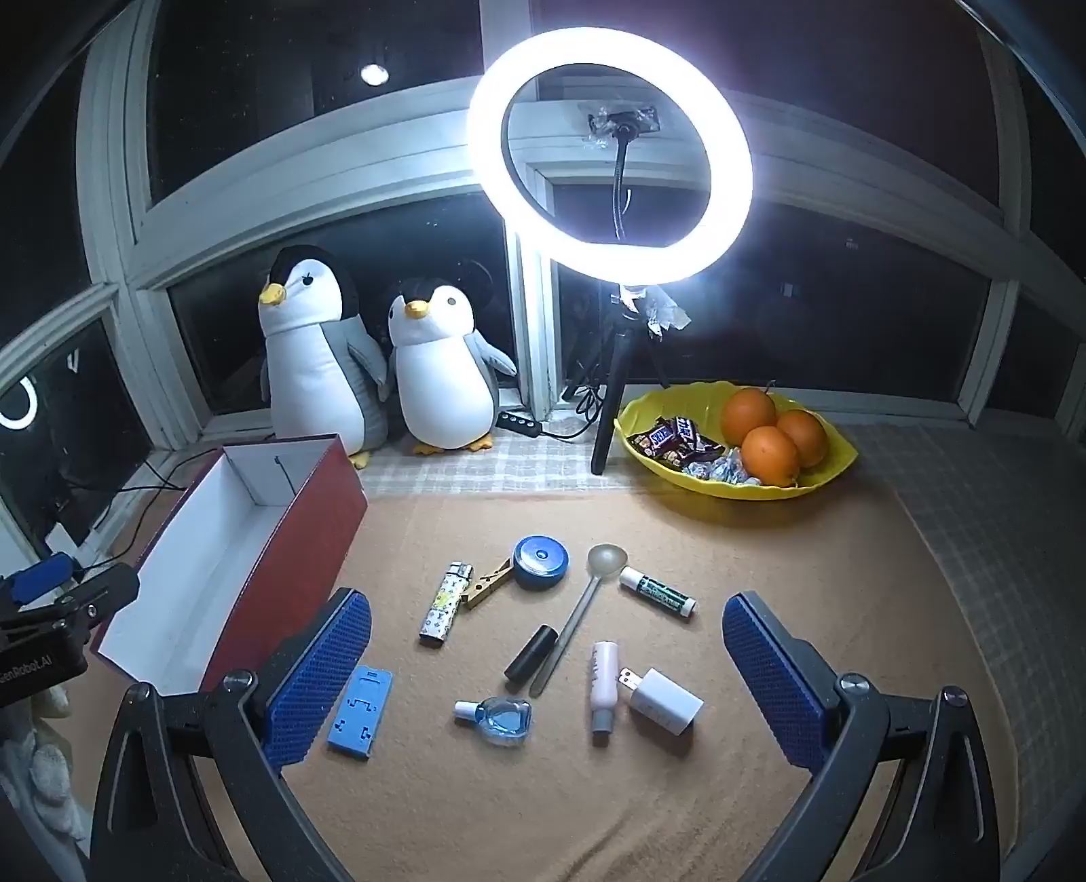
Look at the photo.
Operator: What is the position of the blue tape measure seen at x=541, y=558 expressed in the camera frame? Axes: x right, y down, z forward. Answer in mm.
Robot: -3, 77, 370
